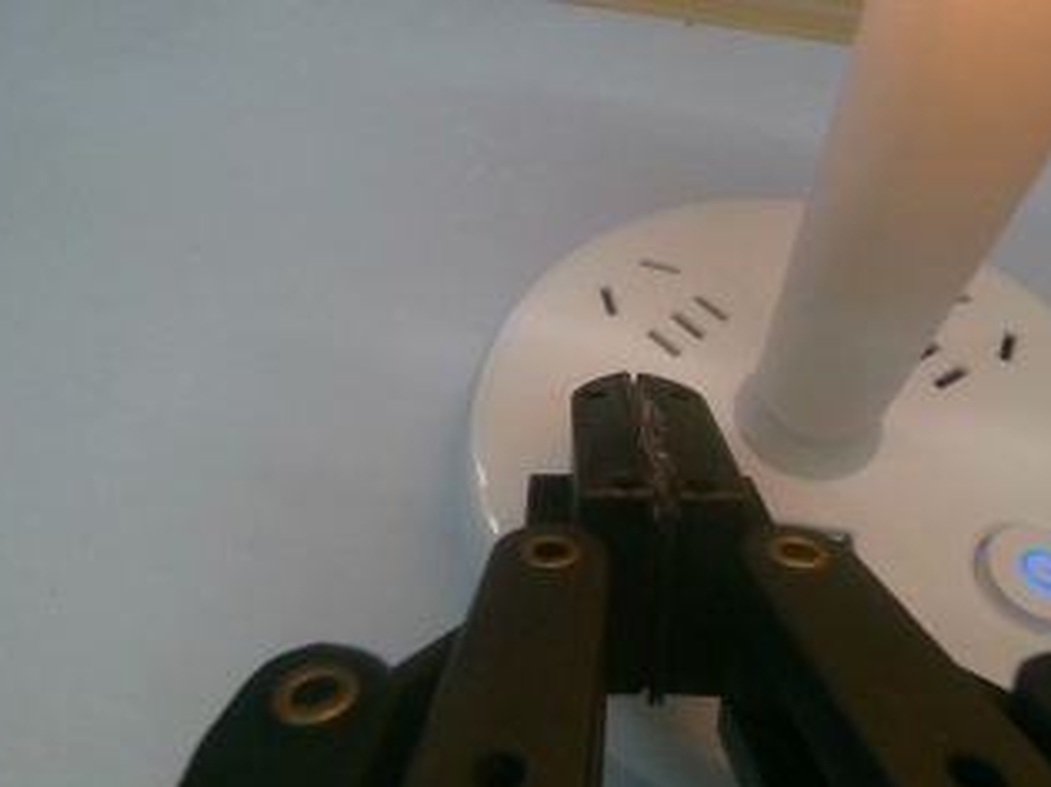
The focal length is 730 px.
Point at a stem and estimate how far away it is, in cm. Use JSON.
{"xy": [919, 215], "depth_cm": 7.8}
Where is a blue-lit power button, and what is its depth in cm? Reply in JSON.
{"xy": [1039, 568], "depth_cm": 10.9}
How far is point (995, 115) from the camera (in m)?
0.07
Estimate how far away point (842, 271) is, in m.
0.09
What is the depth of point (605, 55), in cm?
24.5
